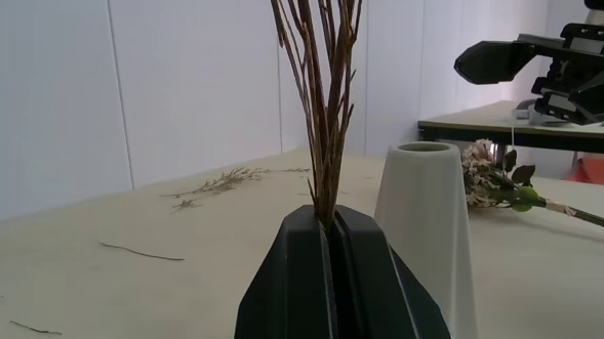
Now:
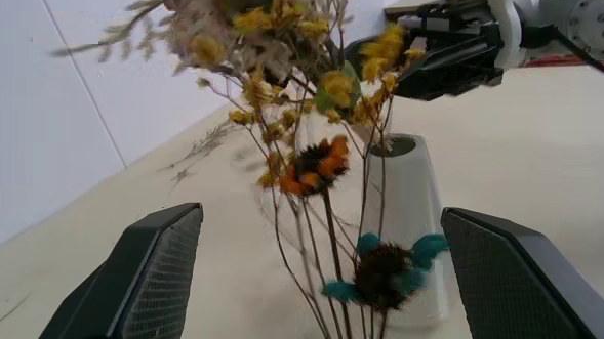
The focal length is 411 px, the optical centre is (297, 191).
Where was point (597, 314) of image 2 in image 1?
on the gripper
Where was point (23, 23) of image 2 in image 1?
[84, 27]
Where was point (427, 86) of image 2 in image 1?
moved
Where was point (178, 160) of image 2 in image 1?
[186, 192]
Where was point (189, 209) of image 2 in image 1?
on the gripper
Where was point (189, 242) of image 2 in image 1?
on the gripper
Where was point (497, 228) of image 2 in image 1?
on the gripper
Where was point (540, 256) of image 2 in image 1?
on the gripper
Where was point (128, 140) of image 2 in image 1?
[144, 164]
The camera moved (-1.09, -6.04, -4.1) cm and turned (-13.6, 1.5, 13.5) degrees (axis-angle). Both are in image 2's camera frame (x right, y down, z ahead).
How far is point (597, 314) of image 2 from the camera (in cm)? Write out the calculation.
Match in image 1: it moves with the camera, so can't triangulate
Estimated depth ≈ 6.0 cm
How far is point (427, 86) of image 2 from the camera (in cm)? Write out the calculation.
Match in image 1: it moved, so can't triangulate
Estimated depth ≈ 25.7 cm
